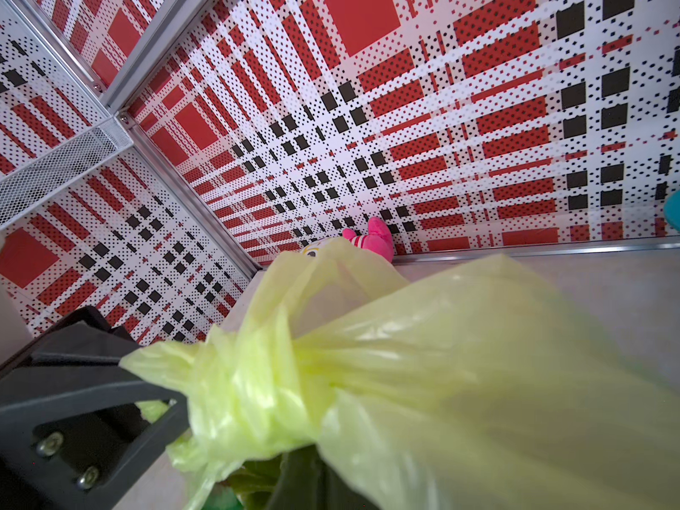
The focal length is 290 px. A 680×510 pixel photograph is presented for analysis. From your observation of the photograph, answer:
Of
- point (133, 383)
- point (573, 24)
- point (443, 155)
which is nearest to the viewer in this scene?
point (133, 383)

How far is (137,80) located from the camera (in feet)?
1.495

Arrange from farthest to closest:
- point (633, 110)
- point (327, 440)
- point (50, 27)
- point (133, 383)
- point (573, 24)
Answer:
point (50, 27)
point (633, 110)
point (573, 24)
point (133, 383)
point (327, 440)

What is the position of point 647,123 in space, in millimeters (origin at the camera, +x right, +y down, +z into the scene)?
(313, -126, 315)

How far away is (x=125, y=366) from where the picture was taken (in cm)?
9.7

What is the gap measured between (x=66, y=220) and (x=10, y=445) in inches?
22.62

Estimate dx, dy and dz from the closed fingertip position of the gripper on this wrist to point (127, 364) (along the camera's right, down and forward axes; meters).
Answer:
(-0.070, -0.013, 0.002)

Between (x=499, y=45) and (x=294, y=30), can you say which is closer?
(x=499, y=45)

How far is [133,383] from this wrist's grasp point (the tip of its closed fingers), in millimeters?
68

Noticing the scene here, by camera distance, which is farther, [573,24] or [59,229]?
[59,229]

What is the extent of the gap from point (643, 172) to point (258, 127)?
512mm

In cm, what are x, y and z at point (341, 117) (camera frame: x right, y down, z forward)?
(0.0, -18.9, 41.7)

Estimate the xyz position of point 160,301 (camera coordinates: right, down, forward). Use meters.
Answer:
(-0.409, 0.098, 0.620)

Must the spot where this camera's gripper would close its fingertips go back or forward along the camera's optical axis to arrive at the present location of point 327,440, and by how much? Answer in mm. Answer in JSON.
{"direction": "back", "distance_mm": 27}

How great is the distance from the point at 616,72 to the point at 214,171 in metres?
0.611

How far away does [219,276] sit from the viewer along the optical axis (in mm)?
742

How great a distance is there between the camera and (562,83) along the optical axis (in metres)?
0.312

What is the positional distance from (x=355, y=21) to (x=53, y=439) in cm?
40.8

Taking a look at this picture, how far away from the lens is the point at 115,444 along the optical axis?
0.121m

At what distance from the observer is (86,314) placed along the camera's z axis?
0.150 m

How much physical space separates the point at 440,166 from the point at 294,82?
0.780ft

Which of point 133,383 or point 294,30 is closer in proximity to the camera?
point 133,383

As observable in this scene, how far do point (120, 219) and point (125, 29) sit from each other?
1.058ft

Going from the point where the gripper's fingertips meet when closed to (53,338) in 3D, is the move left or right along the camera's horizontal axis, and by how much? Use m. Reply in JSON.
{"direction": "left", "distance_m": 0.118}

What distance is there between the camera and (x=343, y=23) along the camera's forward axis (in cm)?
33.2

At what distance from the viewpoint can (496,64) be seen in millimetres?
317

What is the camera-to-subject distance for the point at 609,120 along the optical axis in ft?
1.057
